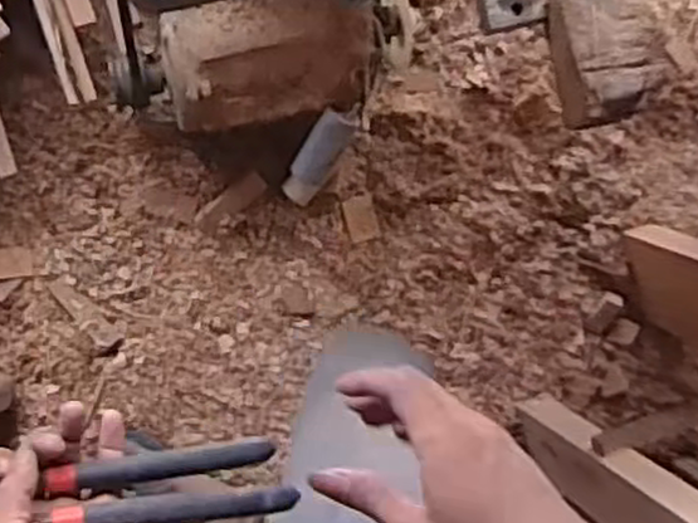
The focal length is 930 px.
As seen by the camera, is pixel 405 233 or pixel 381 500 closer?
pixel 381 500

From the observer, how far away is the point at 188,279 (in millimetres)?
1384

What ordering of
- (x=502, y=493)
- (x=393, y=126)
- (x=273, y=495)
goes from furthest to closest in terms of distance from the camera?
(x=393, y=126) → (x=273, y=495) → (x=502, y=493)

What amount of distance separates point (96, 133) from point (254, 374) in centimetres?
42.9

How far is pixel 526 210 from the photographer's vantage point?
1.489 metres

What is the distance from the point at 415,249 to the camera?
1456 millimetres

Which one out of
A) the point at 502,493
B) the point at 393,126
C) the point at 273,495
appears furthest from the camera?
the point at 393,126

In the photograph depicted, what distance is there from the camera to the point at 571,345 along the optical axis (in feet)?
4.919

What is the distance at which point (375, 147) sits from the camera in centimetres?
143.0

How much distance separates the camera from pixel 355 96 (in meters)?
1.290

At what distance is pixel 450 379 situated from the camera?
145.7 cm

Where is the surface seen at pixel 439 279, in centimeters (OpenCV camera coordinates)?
(12.6, 3.1, 146.3)

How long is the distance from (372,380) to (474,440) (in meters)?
0.061

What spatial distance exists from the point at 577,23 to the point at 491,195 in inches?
30.94

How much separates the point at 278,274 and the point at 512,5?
0.760 m

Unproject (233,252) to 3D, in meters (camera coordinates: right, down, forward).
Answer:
(-0.175, -0.014, 1.399)

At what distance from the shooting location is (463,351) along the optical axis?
1.464 m

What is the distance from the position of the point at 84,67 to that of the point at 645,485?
89.6 centimetres

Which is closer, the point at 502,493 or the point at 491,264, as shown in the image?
the point at 502,493

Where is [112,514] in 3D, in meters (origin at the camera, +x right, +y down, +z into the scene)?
(-0.124, 0.134, 0.472)

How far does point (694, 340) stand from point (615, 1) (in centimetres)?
87.7

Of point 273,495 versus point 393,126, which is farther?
point 393,126

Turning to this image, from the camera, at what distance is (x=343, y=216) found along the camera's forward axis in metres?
1.436
